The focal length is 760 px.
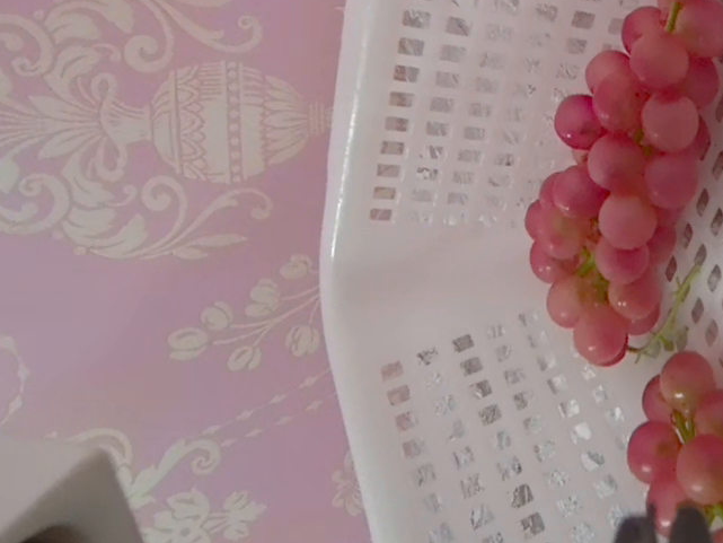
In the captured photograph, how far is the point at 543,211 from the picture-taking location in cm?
28.5

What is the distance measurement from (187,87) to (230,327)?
165 mm

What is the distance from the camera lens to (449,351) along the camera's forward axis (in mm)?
324

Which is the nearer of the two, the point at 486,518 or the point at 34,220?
the point at 486,518

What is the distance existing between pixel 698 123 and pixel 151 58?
17.17 inches

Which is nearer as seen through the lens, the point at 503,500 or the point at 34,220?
the point at 503,500

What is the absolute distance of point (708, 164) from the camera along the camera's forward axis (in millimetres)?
239

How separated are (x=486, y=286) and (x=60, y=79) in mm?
354

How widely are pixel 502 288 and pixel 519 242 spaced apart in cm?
2.0

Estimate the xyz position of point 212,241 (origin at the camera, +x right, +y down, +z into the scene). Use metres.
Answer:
(-0.095, -0.024, 0.620)

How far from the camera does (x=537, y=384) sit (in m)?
0.310

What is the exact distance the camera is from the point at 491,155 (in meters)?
0.301

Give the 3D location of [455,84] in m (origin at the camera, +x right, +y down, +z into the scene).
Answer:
(0.032, -0.063, 0.279)

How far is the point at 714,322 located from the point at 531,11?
0.120 metres

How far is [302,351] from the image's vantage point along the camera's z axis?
2.157ft

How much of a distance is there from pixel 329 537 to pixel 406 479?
42.7 centimetres

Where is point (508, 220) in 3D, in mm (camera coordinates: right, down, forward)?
(60, -19, 325)

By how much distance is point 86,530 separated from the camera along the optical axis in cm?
14.1

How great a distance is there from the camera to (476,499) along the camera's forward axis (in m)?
0.291

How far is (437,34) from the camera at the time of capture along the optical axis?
263 mm
